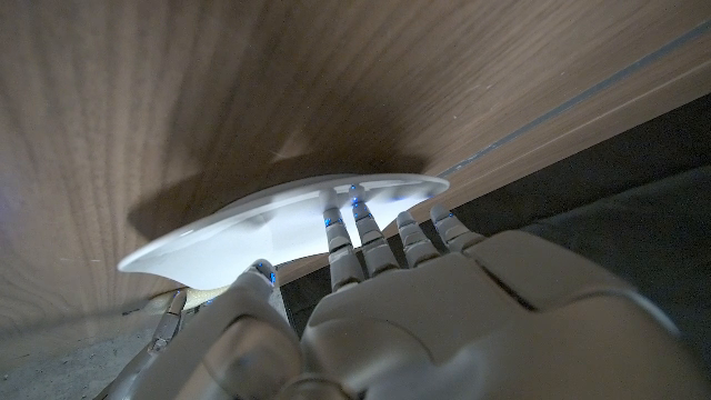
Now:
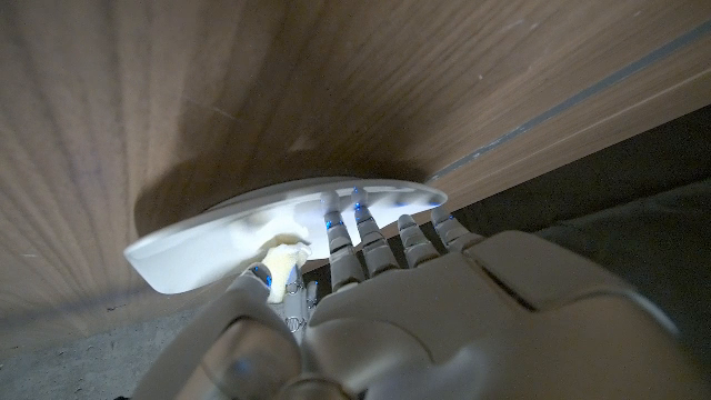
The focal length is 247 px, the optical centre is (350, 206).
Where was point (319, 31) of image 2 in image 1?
[350, 102]
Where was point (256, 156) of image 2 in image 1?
[291, 177]
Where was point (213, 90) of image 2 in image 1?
[275, 139]
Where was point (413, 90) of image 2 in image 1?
[412, 127]
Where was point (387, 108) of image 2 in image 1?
[392, 140]
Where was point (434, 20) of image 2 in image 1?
[427, 89]
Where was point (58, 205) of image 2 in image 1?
[140, 219]
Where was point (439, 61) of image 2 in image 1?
[430, 110]
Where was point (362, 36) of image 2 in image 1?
[378, 101]
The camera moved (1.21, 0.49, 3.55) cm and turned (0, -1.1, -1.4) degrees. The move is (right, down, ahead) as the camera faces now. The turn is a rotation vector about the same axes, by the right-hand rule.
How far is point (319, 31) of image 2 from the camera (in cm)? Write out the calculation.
Same point in image 1: (350, 102)
Lens distortion: small, but non-square pixels can throw off triangulation
Depth ≈ 7.1 cm
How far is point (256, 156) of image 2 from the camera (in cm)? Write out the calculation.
Same point in image 1: (291, 177)
Lens distortion: small
Without the rotation = (291, 177) rotated by (0, 1.1, 1.4) degrees = (297, 176)
Shift in x = 297 - 256 = 41 px
Pixels from centre = 297 - 350 = -53 px
Depth = (focal length · move right - pixels from centre · move ahead) / shift = (247 · 1.21 - (-53) · 3.55) / 41 = (298.87 - (-188.15)) / 41 = 487.02 / 41 = 11.9 cm
